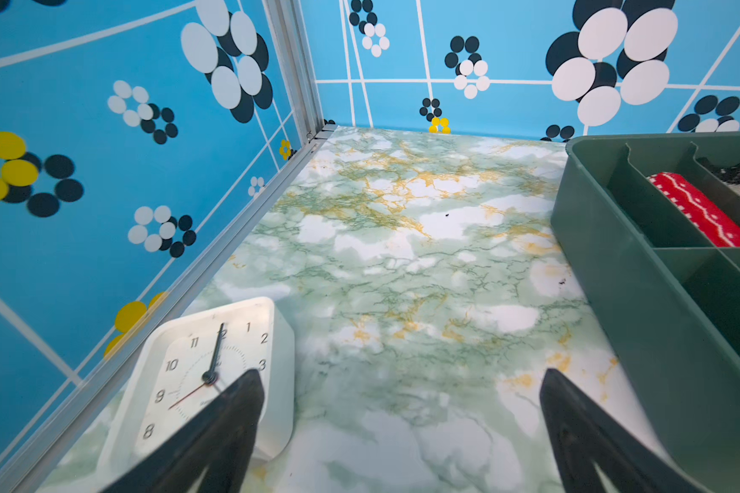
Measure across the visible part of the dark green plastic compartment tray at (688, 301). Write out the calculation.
Real span ≈ 24.5 cm
Opposite edges: (670, 134), (670, 455)
Span in the image = 455 − 134 = 321 px
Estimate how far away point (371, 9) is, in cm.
42.2
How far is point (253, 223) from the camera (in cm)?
35.5
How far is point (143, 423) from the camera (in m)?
0.16
